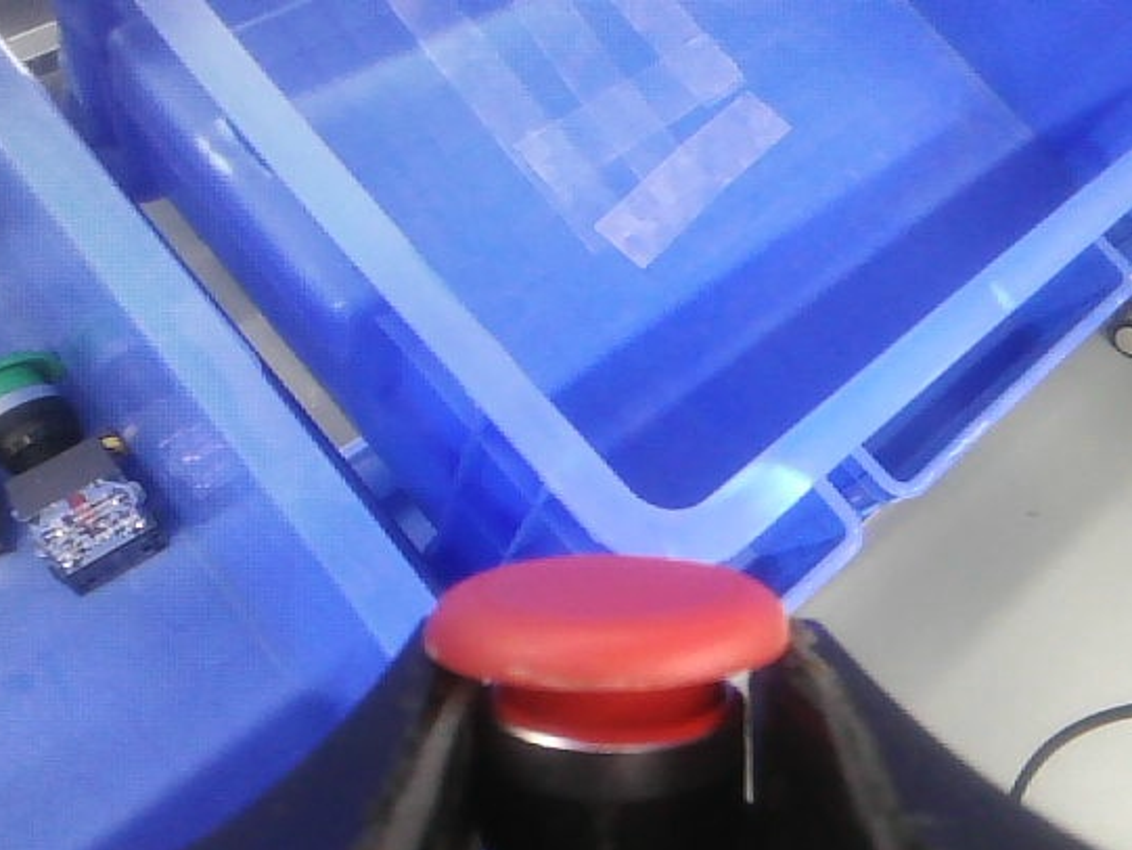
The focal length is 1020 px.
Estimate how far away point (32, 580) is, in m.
0.354
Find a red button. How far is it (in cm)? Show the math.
Position in the image: (601, 647)
Edges: (427, 649), (783, 649)
Apparent size = 783 − 427 = 356 px
Real size ≈ 3.1 cm
Depth = focal length × real size / apparent size = 1020 × 3.1 / 356 = 8.9 cm
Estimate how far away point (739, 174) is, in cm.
51.8
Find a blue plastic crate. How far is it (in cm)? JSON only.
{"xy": [118, 717], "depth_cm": 34.6}
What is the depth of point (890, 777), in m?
0.070
